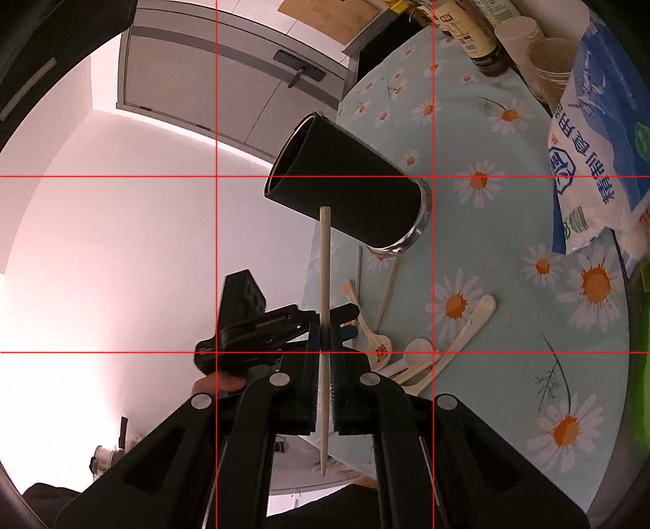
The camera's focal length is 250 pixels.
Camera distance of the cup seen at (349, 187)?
around 23.0 cm
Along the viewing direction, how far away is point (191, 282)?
around 132.1 cm
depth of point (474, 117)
around 22.9 cm
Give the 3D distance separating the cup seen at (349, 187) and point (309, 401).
around 20.0 cm
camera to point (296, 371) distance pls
around 9.0 cm
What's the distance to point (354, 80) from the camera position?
around 65.2 cm
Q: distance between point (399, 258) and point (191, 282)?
around 134.4 cm
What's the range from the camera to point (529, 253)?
around 15.4 cm
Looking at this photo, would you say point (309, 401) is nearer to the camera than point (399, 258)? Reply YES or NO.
YES
